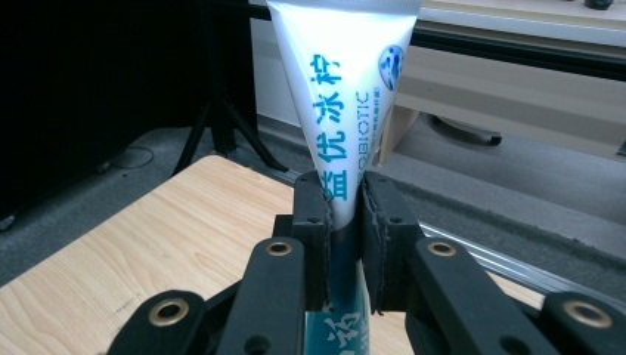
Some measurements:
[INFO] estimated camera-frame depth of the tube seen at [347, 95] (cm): 8.3
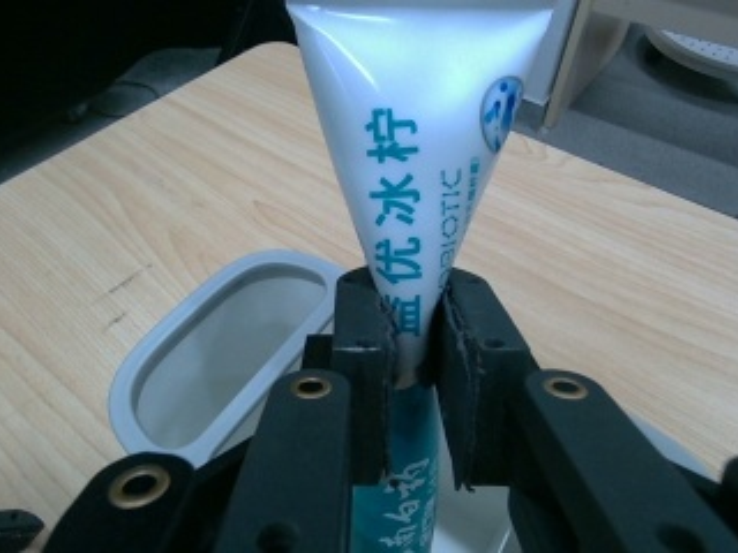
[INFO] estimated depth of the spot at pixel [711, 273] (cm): 30.5
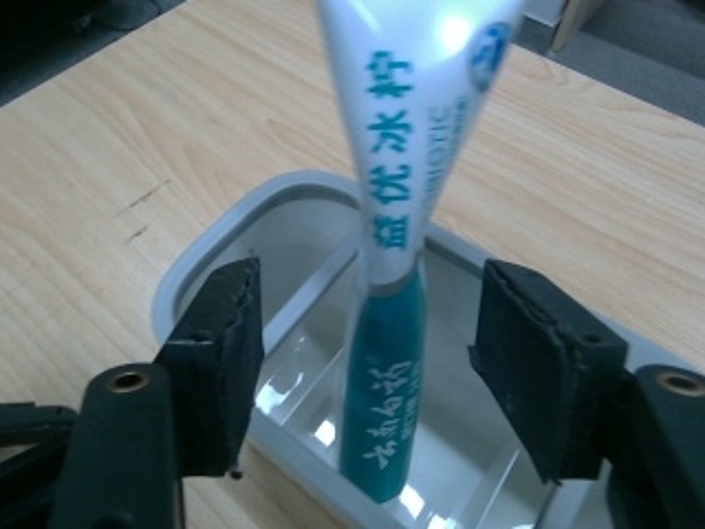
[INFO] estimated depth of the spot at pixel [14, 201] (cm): 28.7
